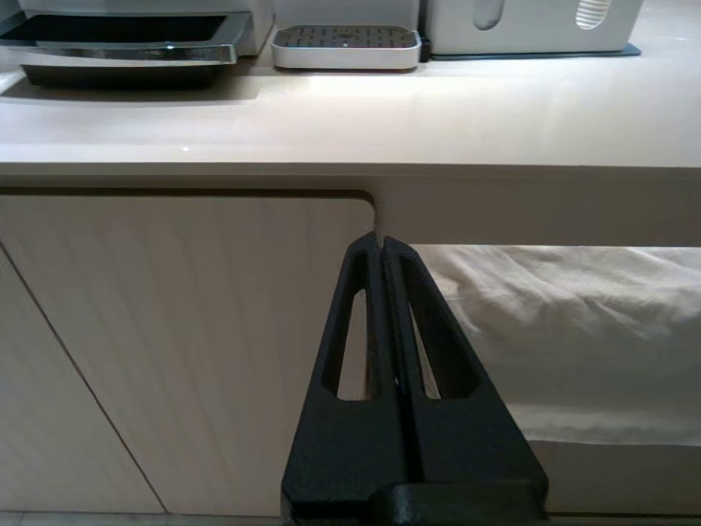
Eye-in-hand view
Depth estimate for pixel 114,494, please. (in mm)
Approximately 976 mm.

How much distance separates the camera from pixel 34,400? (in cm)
Roughly 74.1 cm.

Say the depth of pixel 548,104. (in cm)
Its depth is about 56.4 cm.

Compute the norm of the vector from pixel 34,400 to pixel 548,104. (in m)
I'd say 0.836 m.

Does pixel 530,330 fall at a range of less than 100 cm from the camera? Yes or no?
yes

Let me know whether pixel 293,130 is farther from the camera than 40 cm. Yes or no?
yes

